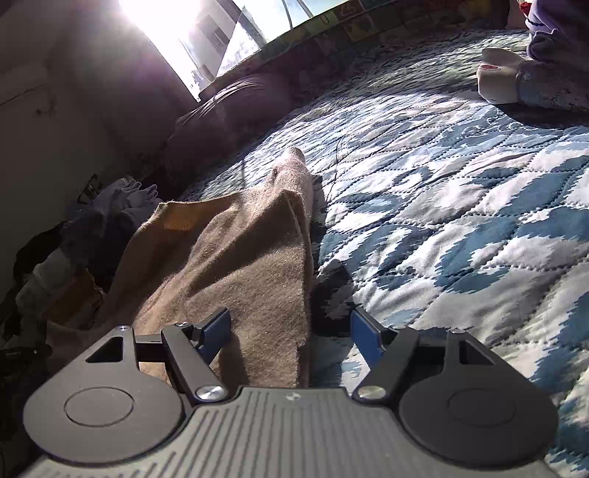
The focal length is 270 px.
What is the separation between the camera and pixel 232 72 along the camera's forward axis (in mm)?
1437

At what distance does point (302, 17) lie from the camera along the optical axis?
45.34 inches

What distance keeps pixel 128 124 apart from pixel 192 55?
0.82 m

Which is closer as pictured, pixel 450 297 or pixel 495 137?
pixel 450 297

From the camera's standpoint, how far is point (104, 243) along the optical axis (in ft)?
1.65

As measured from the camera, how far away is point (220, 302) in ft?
0.58

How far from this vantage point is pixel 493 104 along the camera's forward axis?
0.23 m

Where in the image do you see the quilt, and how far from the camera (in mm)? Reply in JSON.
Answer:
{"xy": [460, 206], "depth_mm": 159}

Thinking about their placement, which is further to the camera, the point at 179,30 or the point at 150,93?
the point at 150,93

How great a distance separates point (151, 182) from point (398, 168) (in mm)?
1644

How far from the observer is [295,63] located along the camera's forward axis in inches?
53.85

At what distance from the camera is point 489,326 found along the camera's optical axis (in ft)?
0.31

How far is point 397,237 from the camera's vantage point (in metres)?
0.18

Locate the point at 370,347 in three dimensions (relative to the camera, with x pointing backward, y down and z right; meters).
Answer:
(-0.095, 0.037, 0.029)

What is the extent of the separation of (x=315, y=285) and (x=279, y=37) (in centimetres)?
164.0

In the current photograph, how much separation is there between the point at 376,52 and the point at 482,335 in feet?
5.34

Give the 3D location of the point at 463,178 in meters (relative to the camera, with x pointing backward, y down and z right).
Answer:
(-0.176, -0.054, 0.132)

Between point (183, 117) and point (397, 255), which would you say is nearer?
point (397, 255)
